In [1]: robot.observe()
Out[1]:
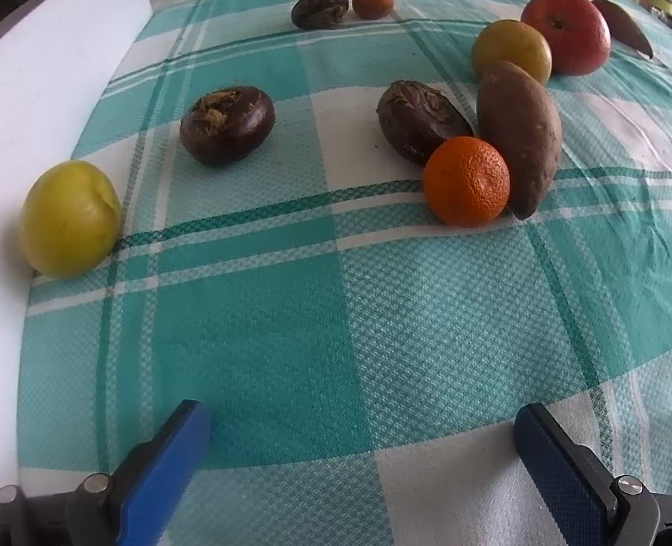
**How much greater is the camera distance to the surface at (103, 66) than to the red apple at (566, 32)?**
approx. 49 millimeters

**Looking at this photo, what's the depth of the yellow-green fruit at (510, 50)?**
approx. 155 millimeters

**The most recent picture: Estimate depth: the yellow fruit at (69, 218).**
approx. 112 millimeters

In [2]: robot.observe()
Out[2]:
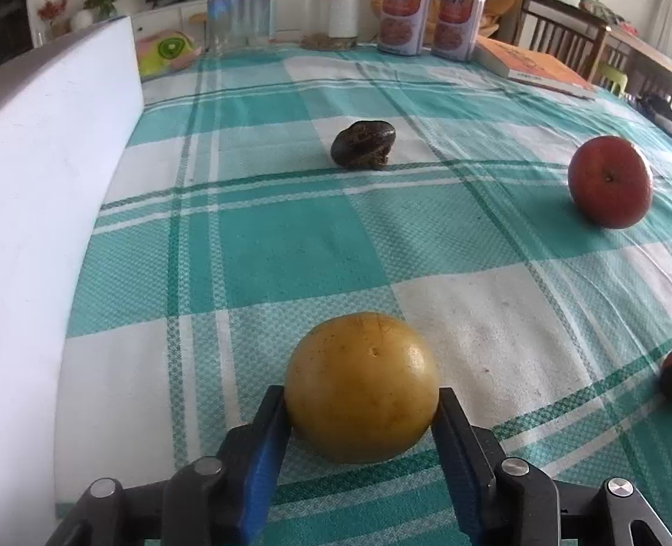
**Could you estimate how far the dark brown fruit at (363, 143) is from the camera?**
approx. 210 millimeters

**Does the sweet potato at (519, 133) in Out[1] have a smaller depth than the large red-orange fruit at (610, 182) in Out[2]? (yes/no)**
yes

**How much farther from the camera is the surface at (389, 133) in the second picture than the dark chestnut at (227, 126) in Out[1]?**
70 millimeters

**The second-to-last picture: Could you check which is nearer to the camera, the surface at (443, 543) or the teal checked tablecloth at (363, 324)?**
the surface at (443, 543)

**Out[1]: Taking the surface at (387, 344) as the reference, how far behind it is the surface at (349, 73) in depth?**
approx. 77 millimeters

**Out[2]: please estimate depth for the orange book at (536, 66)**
approx. 446 millimeters

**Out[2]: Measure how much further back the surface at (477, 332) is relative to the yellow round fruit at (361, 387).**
approx. 58 millimeters

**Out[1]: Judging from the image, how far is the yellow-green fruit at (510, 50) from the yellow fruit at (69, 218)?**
approx. 220 millimeters

